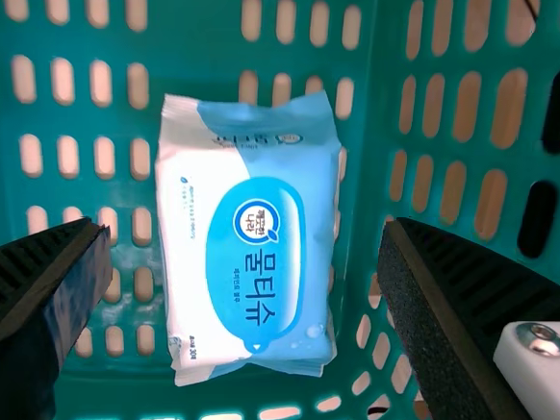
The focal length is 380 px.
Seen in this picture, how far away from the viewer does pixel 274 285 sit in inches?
6.85

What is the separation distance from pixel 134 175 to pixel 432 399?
0.170 meters

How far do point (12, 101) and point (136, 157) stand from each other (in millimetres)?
63

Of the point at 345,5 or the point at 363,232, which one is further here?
the point at 363,232

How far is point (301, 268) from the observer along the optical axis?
174mm

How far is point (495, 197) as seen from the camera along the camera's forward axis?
135mm

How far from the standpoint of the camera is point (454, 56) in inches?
5.90

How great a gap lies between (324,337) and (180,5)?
0.588ft

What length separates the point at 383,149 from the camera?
0.199 m

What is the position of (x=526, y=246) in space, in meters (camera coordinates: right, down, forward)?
(0.081, 0.012, 0.124)

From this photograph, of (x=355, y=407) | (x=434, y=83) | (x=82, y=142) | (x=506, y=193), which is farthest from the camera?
(x=355, y=407)

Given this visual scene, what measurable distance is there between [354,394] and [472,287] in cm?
16.4

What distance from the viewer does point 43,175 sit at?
0.189 meters

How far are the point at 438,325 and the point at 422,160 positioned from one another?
0.108m

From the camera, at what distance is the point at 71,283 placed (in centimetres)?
9.0

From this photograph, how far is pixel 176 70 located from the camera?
7.36 inches

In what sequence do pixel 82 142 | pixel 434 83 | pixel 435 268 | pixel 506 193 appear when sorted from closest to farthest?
1. pixel 435 268
2. pixel 506 193
3. pixel 434 83
4. pixel 82 142

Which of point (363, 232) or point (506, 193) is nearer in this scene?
point (506, 193)

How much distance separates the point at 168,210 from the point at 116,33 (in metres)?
0.094

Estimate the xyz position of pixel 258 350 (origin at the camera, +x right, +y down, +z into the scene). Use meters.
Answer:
(-0.011, 0.068, 0.182)

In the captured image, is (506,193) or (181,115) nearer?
(506,193)

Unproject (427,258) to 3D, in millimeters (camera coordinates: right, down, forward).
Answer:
(38, 12, 97)

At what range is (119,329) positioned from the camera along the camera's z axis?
0.221 metres
